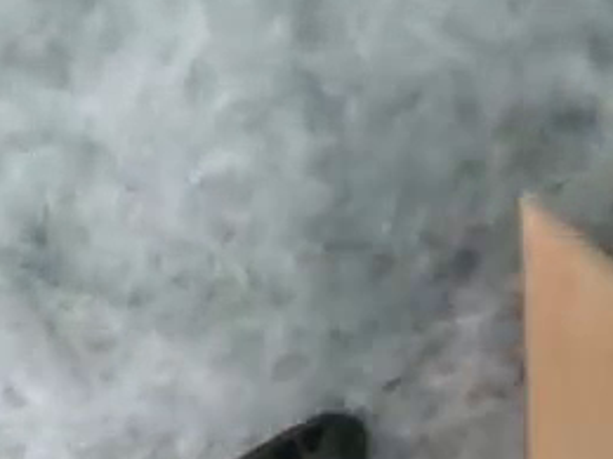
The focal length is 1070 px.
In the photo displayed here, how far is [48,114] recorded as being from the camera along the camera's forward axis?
0.110 metres

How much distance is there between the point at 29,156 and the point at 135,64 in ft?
0.052

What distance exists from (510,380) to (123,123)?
50 millimetres

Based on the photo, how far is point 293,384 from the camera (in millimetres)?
119

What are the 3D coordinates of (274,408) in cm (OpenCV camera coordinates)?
(-0.4, 2.0, 12.1)

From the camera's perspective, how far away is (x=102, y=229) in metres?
0.115

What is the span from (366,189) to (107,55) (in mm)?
28

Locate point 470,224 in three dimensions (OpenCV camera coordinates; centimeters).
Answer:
(1.7, 0.0, 10.9)

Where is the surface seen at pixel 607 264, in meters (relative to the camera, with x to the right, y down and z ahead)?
(0.030, 0.004, 0.106)

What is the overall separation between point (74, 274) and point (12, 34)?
26mm

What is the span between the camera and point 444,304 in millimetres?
113

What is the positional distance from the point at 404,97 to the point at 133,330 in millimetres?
41

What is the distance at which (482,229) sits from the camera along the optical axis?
0.110 metres

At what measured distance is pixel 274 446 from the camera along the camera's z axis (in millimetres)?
117

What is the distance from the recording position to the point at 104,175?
11.2 centimetres

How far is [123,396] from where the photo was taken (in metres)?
0.124

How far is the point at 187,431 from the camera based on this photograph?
0.408 ft
